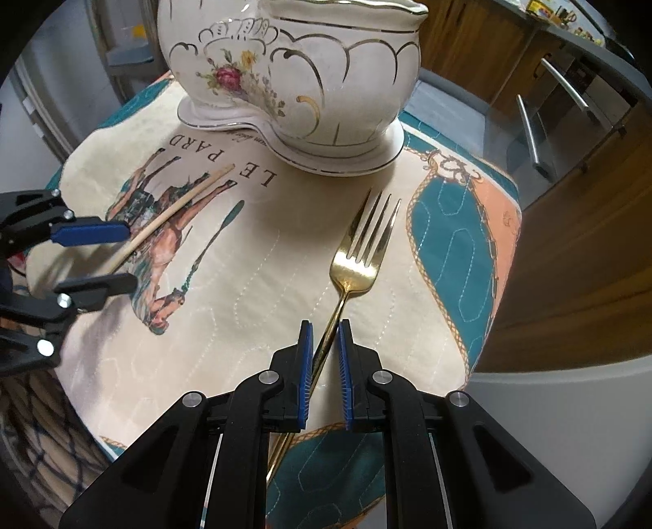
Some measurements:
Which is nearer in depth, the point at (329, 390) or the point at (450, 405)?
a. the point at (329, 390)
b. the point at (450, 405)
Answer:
b.
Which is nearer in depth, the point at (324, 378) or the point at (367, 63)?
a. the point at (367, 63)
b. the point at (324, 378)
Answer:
a.
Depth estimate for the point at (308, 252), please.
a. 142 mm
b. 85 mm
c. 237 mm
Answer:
a.
